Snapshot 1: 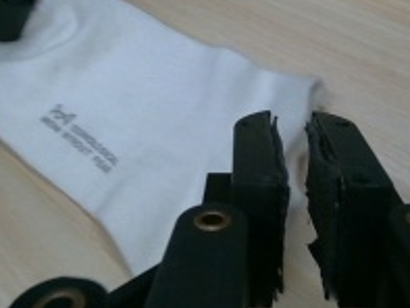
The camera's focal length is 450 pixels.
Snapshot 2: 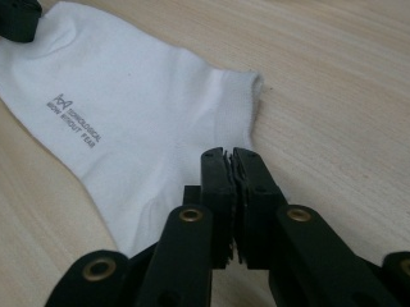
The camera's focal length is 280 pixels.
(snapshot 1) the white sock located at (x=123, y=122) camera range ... 0.180 m
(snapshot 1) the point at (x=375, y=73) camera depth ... 0.165 m
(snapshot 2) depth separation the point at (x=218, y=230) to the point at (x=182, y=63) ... 0.062 m
